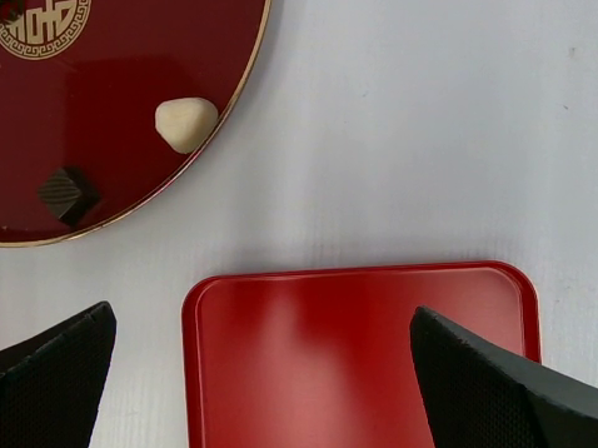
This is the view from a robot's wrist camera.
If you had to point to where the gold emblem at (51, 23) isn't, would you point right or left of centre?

right

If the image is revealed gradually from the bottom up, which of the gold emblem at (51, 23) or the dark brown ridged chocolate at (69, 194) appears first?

the dark brown ridged chocolate

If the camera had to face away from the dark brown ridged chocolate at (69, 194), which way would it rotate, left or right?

right

